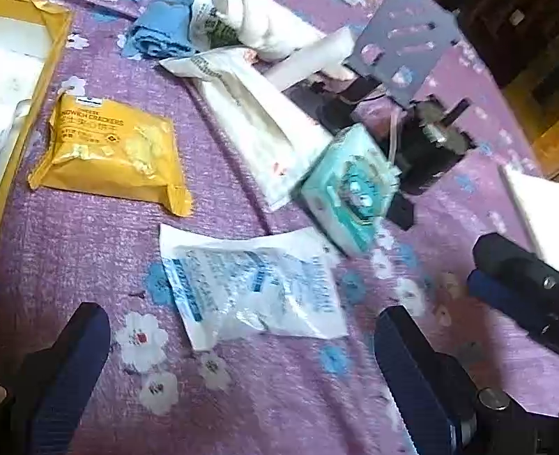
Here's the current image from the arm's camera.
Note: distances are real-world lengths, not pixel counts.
How far do you reckon the spot at [290, 200] is from the spot at [302, 180]? Tell me briefly.

Straight line: 16 mm.

Please give distance of the spot at [5, 444] from the spot at [534, 34]. Tell me briefly.

About 3533 mm, straight-line.

Let me know the depth of the spot at [290, 200]. Tell me briefly.

About 257 mm.

How far from the spot at [173, 237] is the spot at [211, 289]? Tell me briefly.

That's roughly 35 mm.

How far away does the spot at [302, 180] sit from the point where this was shot? Tell me briefly.

Approximately 262 mm.

